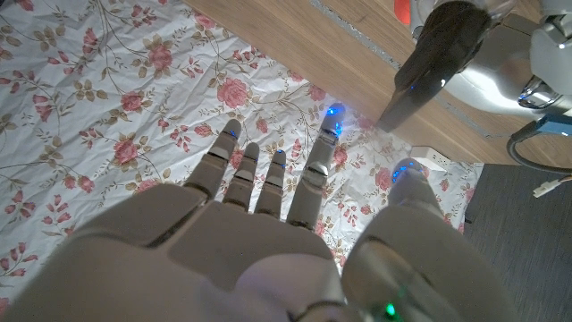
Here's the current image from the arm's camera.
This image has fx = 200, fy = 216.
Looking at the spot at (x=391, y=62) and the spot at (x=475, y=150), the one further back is the spot at (x=475, y=150).
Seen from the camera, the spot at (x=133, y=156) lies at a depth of 0.506 m.
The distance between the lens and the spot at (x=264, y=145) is 0.600 m.
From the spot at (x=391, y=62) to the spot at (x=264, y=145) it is 0.370 m.
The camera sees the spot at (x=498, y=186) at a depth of 1.467 m.
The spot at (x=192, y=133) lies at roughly 0.542 m from the camera.
